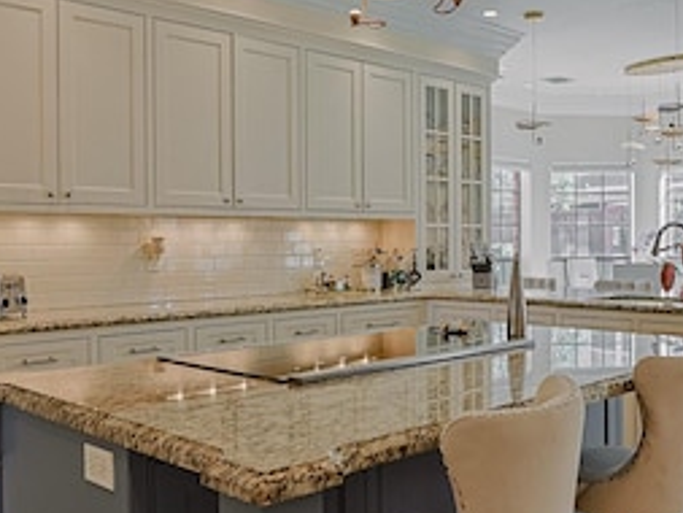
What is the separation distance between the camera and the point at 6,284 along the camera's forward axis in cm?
407

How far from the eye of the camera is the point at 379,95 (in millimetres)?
5543

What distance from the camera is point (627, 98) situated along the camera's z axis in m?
9.33

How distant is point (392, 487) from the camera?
2.14 m

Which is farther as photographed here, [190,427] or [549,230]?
[549,230]

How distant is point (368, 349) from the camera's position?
255cm

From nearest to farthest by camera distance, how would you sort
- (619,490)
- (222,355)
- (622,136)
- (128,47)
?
(619,490), (222,355), (128,47), (622,136)

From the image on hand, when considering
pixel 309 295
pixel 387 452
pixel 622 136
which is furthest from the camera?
pixel 622 136

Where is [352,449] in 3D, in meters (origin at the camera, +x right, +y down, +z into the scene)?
(0.02, 0.32, 1.39)

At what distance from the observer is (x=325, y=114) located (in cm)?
524

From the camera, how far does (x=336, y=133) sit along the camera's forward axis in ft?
17.4

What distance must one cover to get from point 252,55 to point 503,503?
12.7 feet

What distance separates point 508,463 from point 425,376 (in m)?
0.71

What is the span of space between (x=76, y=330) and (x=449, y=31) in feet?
11.3

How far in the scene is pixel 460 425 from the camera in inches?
53.5

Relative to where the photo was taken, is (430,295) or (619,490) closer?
(619,490)

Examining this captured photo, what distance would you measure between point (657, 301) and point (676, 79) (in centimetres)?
516

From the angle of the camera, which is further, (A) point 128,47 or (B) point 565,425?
(A) point 128,47

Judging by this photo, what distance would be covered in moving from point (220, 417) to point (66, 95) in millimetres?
2896

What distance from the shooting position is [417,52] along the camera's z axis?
18.9ft

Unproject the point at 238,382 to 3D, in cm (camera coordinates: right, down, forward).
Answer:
(-24, 31, 207)

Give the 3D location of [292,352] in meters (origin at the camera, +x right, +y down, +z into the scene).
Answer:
(-0.14, 0.29, 2.56)

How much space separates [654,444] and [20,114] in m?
3.18
